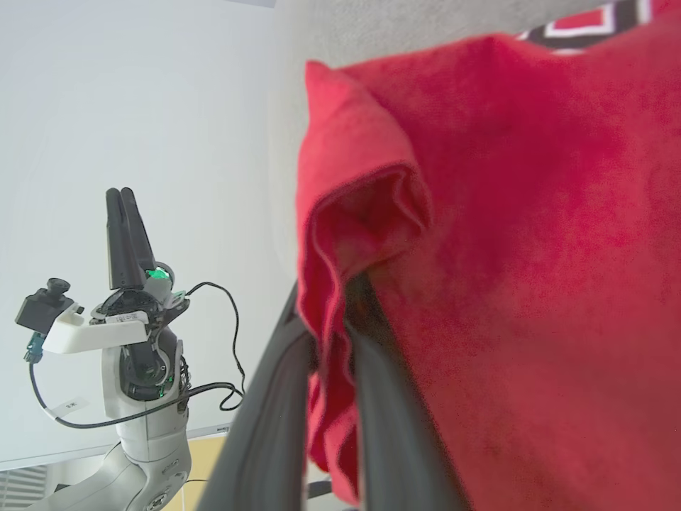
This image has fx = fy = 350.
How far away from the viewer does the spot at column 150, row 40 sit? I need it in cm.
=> The depth is 58.4 cm.
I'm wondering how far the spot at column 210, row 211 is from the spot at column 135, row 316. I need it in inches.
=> approx 16.5 in
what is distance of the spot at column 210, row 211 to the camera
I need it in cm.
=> Depth: 67.5 cm.
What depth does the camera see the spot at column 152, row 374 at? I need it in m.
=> It's roughly 0.346 m from the lens.
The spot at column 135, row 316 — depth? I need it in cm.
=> 28.9 cm or so.
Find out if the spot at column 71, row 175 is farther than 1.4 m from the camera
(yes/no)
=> No.
